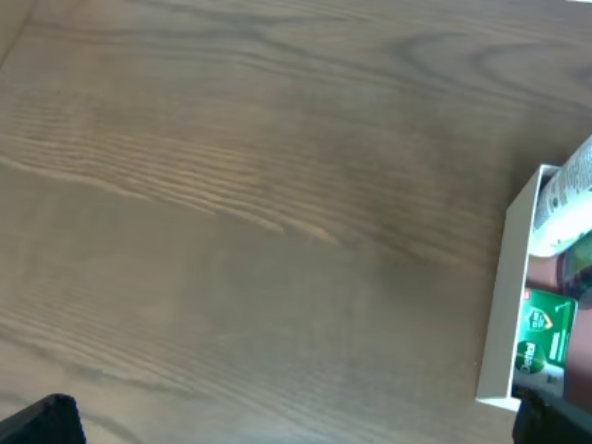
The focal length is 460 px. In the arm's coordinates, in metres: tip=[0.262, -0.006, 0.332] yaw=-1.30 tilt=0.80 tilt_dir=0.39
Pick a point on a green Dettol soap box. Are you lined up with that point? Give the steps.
Green Dettol soap box: pixel (547, 309)
Spot straight below the gripper: (329, 417)
Offset right in the image ≈ 0.188 m
Offset up in the image ≈ 0.088 m
Image right, in the arm's axes = (cos(yaw), sin(yaw)) = (cos(-1.30), sin(-1.30)) = (0.267, -0.964)
Image up, in the arm's axes = (-sin(yaw), cos(yaw)) = (0.964, 0.267)
Move = offset right · image right + offset up · image up = 0.188 · (0.267, -0.964) + 0.088 · (0.964, 0.267) = (0.135, -0.158) m
New position = tip + move = (0.262, -0.006) + (0.135, -0.158) = (0.397, -0.164) m
Length of the move = √(0.135² + (-0.158)²) = 0.208 m
Lined up (within 0.02 m)? 0.208 ≥ 0.02, so no
